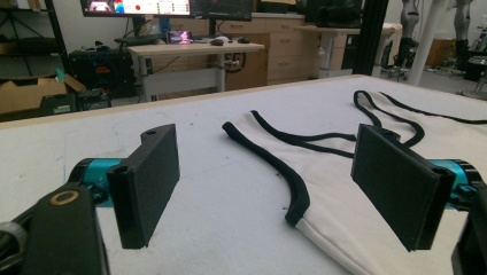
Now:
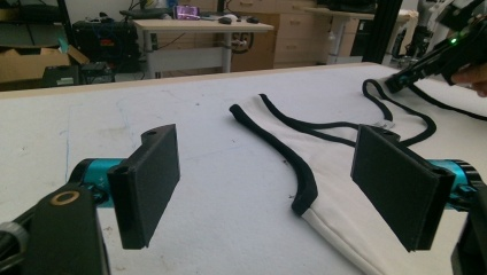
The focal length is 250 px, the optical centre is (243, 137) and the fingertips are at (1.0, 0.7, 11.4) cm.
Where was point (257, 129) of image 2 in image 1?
[249, 145]
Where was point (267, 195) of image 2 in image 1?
[261, 208]
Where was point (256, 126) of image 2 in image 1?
[249, 142]
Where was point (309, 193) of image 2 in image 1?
[301, 203]
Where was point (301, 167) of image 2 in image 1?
[293, 179]
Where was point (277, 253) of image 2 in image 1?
[272, 264]
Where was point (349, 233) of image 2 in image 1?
[342, 240]
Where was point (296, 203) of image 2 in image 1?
[290, 214]
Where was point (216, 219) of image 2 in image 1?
[212, 234]
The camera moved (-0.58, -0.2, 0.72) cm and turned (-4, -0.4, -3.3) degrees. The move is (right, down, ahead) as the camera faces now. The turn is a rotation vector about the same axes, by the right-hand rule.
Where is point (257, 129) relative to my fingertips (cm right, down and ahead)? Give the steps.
Same point in image 1: (249, 145)
Lens distortion: small
Corrected for the turn = (249, 145) rotated by (4, 0.4, 3.3) degrees = (251, 128)
Parallax in x = 251 - 257 = -6 px, too small to triangulate
Depth by eye ~ 27.3 cm
Right of the camera = (x - centre x) * depth / focal length = (257 - 243) * 27.3 / 250 = 1.5 cm
Down from the camera = (y - centre y) * depth / focal length = (129 - 137) * 27.3 / 250 = -0.9 cm
Offset = (right, down, depth) - fingertips = (1.5, -0.9, 27.3) - (1.0, 0.7, 11.4) = (0.5, -1.6, 15.9) cm
If I closed now, would that point be between the fingertips? no
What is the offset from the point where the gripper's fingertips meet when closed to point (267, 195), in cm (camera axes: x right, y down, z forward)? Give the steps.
Same point in image 1: (261, 208)
Lens distortion: small
Corrected for the turn = (261, 208) rotated by (4, 0.4, 3.3) degrees = (259, 190)
Parallax in x = 259 - 267 = -8 px, too small to triangulate
Depth by eye ~ 19.2 cm
Right of the camera = (x - centre x) * depth / focal length = (267 - 243) * 19.2 / 250 = 1.8 cm
Down from the camera = (y - centre y) * depth / focal length = (195 - 137) * 19.2 / 250 = 4.5 cm
Offset = (right, down, depth) - fingertips = (1.8, 4.5, 19.2) - (1.0, 0.7, 11.4) = (0.8, 3.8, 7.8) cm
If I closed now, would that point be between the fingertips? no
